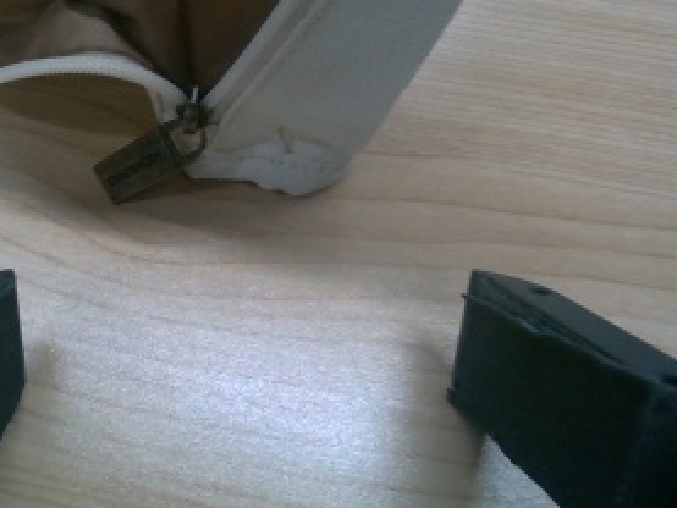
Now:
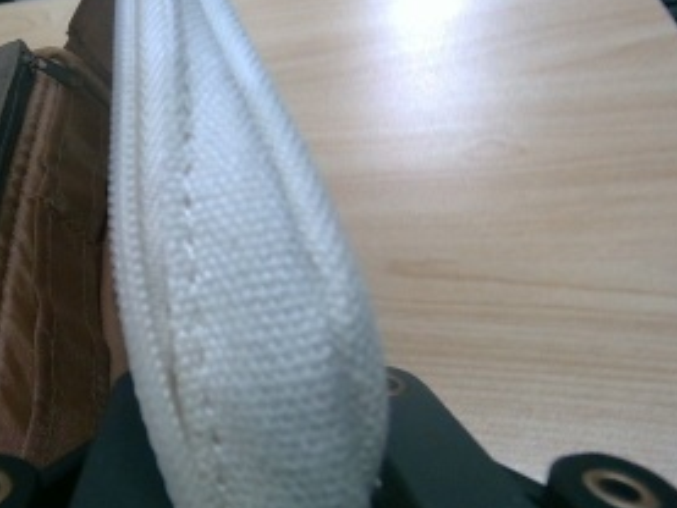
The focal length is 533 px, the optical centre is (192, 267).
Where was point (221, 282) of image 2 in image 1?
moved
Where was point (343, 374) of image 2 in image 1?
moved
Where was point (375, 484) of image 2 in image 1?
moved
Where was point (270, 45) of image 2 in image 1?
out of view
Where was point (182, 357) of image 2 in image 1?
moved
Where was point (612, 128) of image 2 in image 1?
out of view
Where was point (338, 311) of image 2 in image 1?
moved
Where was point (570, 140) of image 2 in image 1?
out of view
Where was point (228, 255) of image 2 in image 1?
moved
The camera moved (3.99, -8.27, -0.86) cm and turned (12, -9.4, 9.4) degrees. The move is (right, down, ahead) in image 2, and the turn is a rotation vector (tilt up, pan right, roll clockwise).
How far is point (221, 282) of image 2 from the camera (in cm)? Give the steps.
Same point in image 1: it moved, so can't triangulate
Depth: about 6.7 cm
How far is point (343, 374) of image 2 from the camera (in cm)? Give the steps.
Same point in image 1: it moved, so can't triangulate
Depth: about 6.5 cm
